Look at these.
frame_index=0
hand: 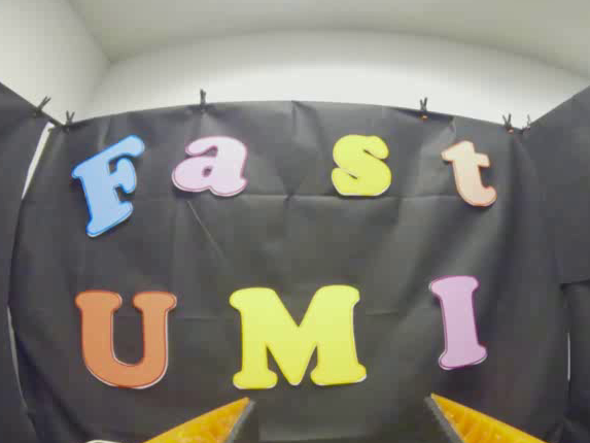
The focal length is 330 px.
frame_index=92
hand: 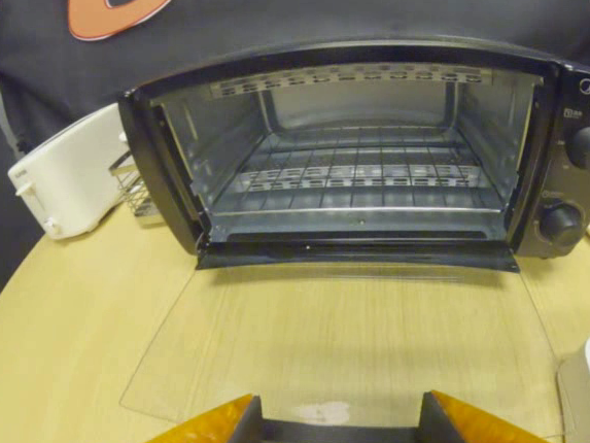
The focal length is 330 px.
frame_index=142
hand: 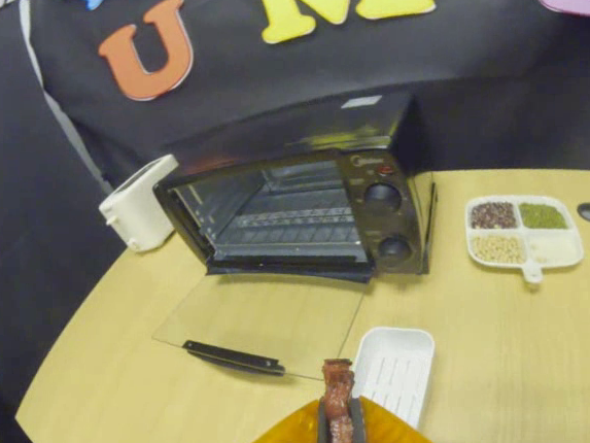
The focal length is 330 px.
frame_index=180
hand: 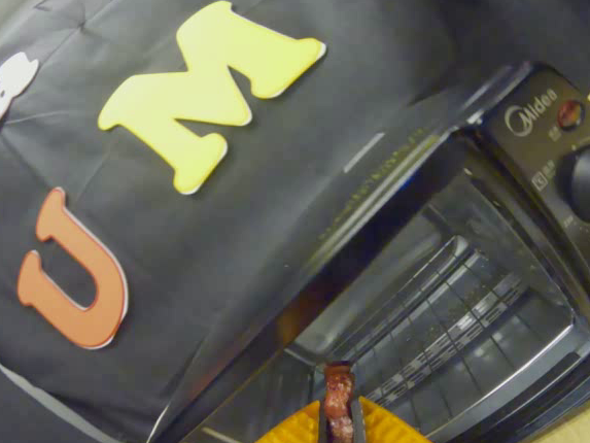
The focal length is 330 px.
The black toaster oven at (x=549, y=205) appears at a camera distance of 101 mm.
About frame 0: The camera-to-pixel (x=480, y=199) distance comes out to 1023 mm.
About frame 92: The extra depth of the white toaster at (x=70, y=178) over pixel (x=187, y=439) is 305 mm.
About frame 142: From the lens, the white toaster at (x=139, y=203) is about 690 mm away.
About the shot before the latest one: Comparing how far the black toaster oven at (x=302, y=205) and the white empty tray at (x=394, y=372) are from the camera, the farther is the black toaster oven.
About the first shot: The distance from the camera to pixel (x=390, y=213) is 1003 mm.
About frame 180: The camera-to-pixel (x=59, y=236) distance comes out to 555 mm.
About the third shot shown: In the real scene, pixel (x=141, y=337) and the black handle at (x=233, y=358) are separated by 243 mm, point to point.
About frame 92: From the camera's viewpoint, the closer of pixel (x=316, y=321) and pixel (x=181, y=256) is pixel (x=316, y=321).
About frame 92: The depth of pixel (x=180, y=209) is 262 mm.
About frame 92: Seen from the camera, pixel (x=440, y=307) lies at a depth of 226 mm.
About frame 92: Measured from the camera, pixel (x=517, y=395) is 151 mm away.
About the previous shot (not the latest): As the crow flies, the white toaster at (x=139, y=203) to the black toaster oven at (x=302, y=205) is 389 mm.
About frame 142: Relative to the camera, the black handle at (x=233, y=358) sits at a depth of 339 mm.
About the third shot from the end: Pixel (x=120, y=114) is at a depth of 212 mm.
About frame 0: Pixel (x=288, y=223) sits 976 mm from the camera.
